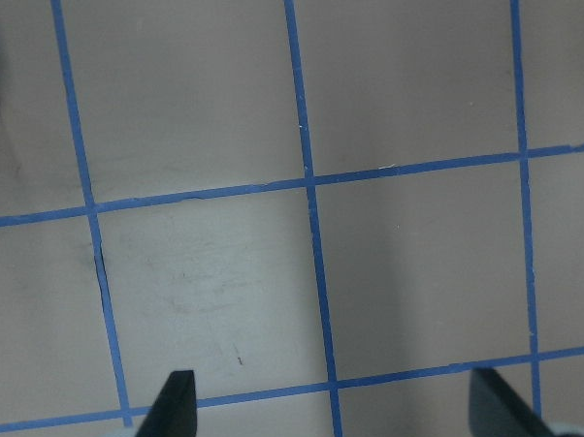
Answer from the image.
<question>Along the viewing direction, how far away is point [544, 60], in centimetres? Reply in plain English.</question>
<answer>The camera sees point [544, 60] at a depth of 48.9 cm.</answer>
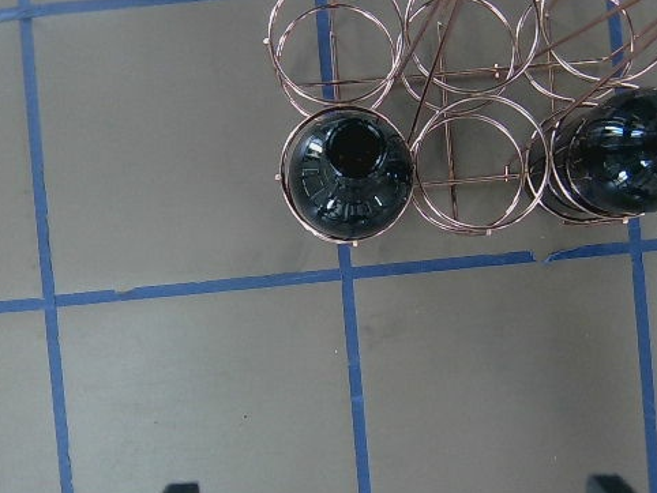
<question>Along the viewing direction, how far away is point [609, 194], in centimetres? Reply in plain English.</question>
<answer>The camera sees point [609, 194] at a depth of 35.9 cm.</answer>
